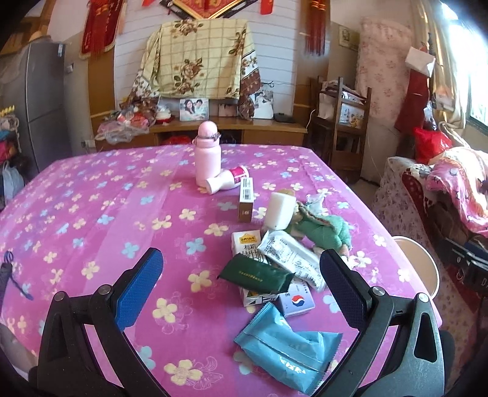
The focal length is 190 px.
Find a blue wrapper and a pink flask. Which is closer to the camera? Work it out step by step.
Blue wrapper: at (290, 354), depth ≈ 15.4 cm
Pink flask: at (207, 159), depth ≈ 44.2 cm
Comparison: 15.4 < 44.2
Answer: blue wrapper
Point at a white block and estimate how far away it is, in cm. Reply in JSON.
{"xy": [281, 211], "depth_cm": 29.0}
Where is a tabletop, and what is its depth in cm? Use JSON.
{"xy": [91, 195], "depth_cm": 42.6}
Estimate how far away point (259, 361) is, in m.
0.155
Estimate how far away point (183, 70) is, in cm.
123.3
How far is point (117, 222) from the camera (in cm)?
35.2
